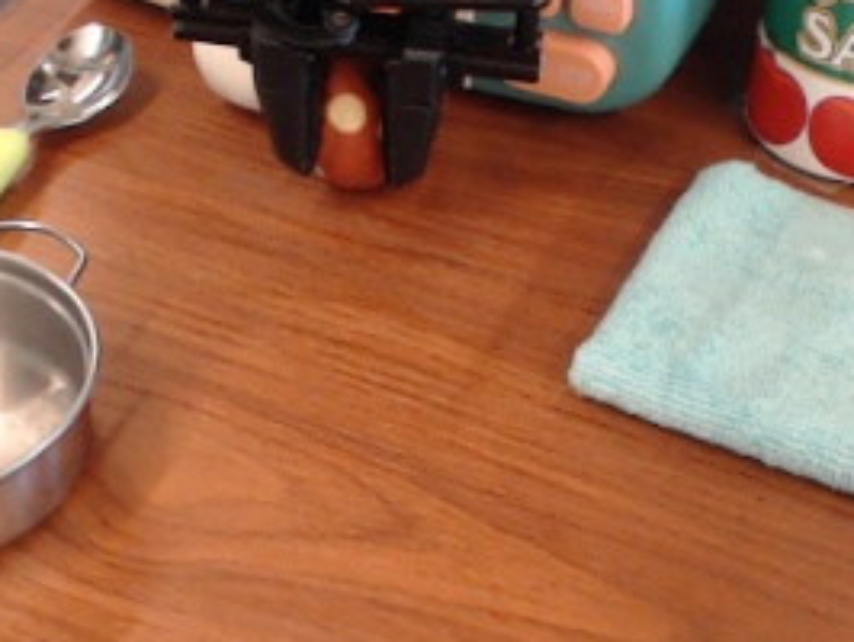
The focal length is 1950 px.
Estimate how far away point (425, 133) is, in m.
0.536
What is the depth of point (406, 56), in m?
0.516
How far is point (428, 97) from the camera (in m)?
0.524
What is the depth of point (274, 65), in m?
0.520
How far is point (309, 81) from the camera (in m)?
0.538
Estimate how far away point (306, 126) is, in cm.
54.1
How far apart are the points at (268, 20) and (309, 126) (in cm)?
4.1
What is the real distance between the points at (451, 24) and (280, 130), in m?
0.059
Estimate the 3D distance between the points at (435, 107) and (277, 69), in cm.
4.3
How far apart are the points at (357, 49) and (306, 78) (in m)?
0.016
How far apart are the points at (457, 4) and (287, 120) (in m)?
0.062
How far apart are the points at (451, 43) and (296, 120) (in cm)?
4.9
